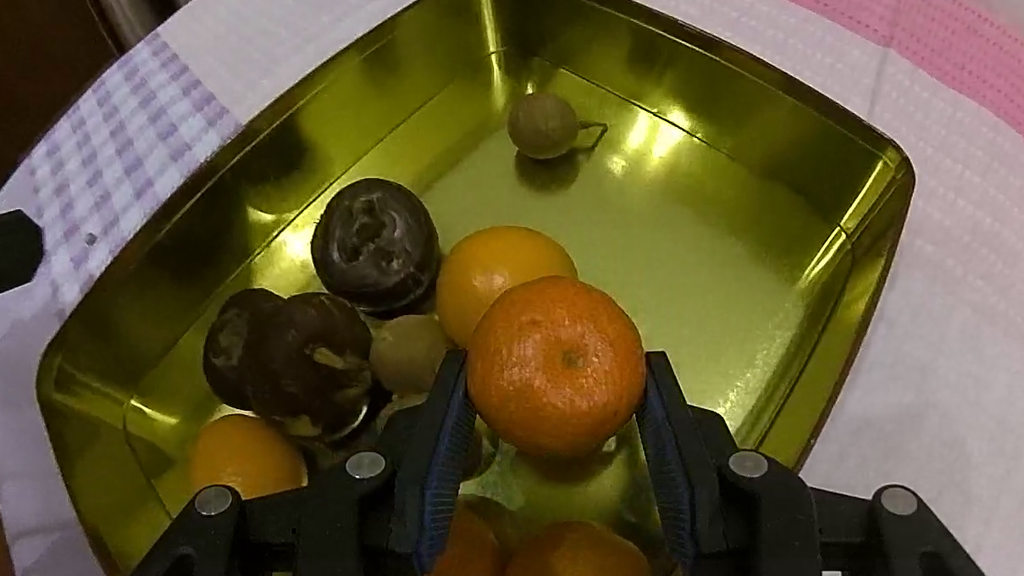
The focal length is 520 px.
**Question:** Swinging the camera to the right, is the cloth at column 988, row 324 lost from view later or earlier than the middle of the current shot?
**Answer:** Later.

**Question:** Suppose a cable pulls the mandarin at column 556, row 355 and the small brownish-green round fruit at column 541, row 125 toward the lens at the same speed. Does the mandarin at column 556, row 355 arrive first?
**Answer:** Yes.

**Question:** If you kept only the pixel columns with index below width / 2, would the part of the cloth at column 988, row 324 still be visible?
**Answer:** No.

